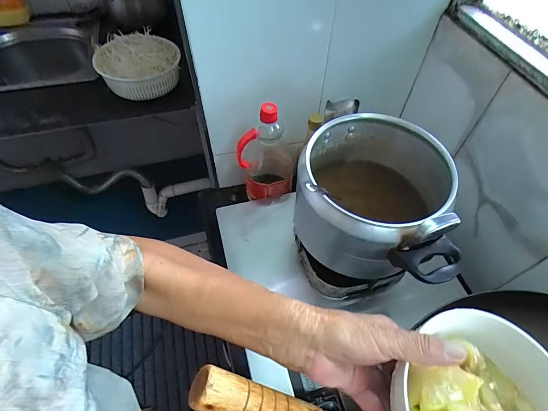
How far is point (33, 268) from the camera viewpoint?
0.762ft

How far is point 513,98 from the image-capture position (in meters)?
0.526

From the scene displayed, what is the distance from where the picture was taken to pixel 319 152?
0.597 m

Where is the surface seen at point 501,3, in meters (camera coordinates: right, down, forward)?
(0.422, -0.374, 0.577)

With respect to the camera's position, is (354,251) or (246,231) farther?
(246,231)

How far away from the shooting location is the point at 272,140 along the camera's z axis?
2.186ft

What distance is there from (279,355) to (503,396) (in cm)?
20.9

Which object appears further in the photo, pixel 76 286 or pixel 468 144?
pixel 468 144

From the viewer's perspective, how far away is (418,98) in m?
0.761

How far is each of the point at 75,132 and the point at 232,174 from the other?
2.648 ft

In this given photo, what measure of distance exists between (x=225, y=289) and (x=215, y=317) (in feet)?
0.092

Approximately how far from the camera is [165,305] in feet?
1.089

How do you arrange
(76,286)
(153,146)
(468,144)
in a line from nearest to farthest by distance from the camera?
1. (76,286)
2. (468,144)
3. (153,146)

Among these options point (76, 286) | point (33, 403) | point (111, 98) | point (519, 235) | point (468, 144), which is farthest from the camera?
point (111, 98)

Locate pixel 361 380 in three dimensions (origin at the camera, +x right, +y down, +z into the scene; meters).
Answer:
(0.083, 0.164, 0.300)

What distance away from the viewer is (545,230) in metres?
0.511

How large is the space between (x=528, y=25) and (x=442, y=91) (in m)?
0.200

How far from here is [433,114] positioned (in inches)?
30.20

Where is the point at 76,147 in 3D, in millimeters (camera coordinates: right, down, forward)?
(-770, -227, 1314)

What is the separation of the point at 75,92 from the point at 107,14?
1.314 ft

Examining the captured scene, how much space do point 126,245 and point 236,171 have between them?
1.681 feet

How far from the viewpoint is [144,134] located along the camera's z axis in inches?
53.94

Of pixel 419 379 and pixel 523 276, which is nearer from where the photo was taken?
pixel 419 379
